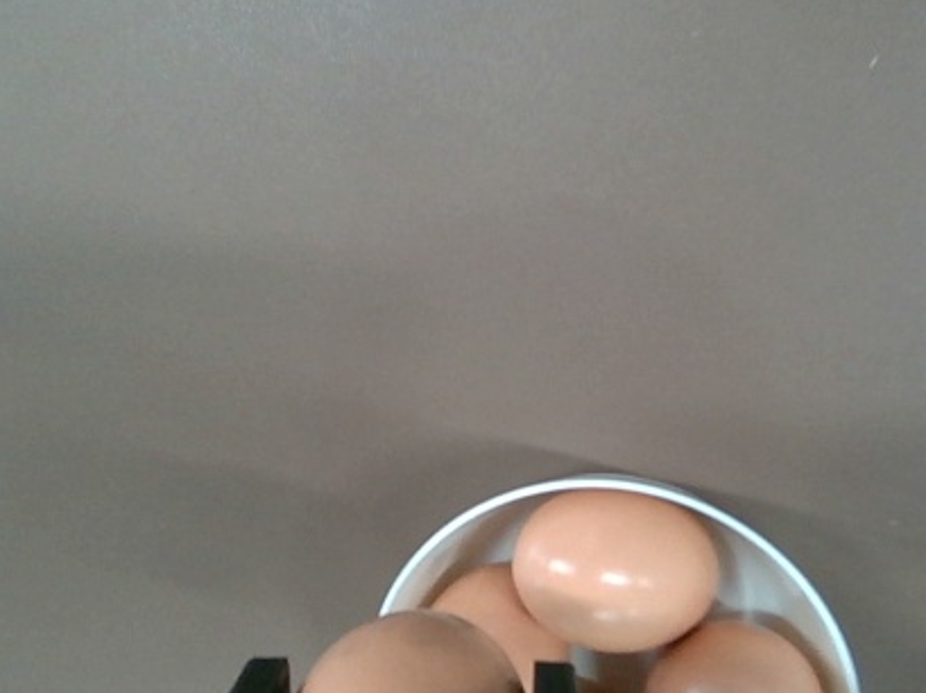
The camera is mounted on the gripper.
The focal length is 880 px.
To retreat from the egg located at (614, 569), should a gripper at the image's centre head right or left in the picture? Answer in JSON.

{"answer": "left"}

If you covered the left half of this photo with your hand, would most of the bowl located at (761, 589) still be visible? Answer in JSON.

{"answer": "yes"}

